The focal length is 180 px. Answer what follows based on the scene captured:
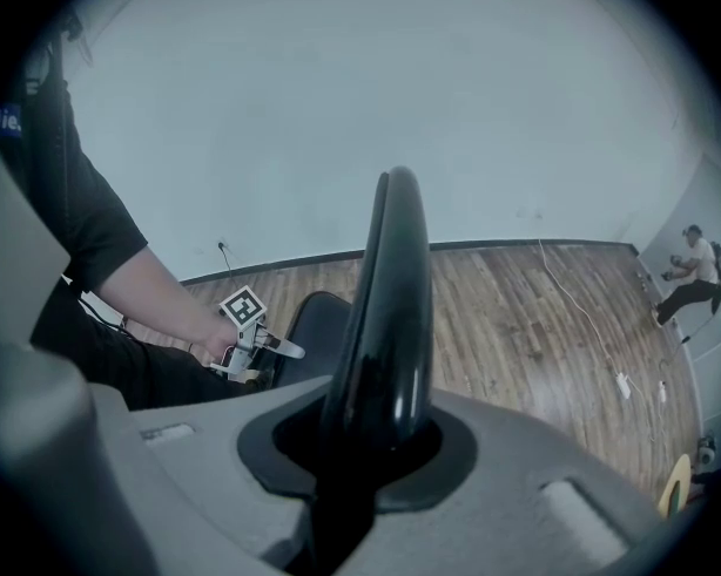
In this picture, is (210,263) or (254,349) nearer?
(254,349)

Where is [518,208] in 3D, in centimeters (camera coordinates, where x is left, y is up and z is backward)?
(-116.6, 59.3, -98.5)

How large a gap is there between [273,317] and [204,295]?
735 millimetres

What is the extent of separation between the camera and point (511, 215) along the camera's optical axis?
3.409 feet

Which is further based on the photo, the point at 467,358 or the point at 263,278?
the point at 263,278

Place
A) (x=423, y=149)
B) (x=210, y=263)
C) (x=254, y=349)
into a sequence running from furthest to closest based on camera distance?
1. (x=210, y=263)
2. (x=423, y=149)
3. (x=254, y=349)

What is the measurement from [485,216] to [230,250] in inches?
75.38

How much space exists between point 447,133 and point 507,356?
1.260 meters

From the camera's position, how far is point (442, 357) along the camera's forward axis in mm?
887

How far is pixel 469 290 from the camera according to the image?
109.7 centimetres

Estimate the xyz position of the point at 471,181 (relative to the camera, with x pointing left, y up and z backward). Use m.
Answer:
(-0.668, 0.645, -0.870)

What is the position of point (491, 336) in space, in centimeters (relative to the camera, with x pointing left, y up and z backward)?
(-79.1, -29.0, -90.8)

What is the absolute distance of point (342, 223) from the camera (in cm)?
109.4

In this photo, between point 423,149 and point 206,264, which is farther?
point 206,264

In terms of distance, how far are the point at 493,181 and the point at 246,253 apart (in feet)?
5.916

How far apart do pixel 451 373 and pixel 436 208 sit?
3.260 ft

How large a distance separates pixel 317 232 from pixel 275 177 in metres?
0.432

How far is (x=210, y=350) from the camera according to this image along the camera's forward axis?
25.9 cm

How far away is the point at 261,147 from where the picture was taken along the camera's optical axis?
0.682 m

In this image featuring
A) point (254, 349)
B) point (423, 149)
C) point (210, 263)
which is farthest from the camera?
point (210, 263)

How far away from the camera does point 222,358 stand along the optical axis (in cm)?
26.7

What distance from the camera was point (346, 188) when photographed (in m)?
0.913

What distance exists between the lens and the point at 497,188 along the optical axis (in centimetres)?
88.7
